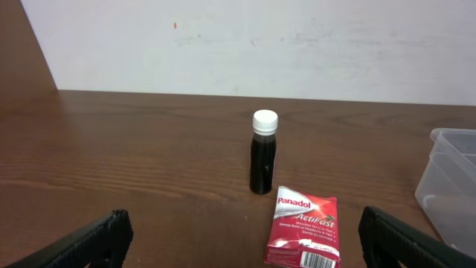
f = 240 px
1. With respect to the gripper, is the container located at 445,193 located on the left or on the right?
Should be right.
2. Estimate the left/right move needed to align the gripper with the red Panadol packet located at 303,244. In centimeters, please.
Close to 6.2 cm to the right.
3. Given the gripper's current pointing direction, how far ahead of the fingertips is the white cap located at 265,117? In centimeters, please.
Something like 19.6 cm.
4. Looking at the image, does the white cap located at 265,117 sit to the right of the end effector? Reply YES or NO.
YES.
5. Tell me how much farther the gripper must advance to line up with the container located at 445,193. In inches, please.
Looks like 5.6 in.
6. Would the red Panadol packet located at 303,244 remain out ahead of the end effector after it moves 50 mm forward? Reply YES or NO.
YES.
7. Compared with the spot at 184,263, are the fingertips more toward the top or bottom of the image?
The fingertips are nearer the top of the image than the spot at 184,263.
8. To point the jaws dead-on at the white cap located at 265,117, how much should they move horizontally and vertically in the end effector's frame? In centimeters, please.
Move the gripper 3.0 cm to the right and 3.6 cm down.
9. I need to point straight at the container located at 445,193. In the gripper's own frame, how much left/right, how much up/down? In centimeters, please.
To center the container located at 445,193 on the tool axis, the gripper moves 23.3 cm to the right and 10.7 cm down.
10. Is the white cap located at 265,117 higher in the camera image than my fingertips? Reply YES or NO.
YES.
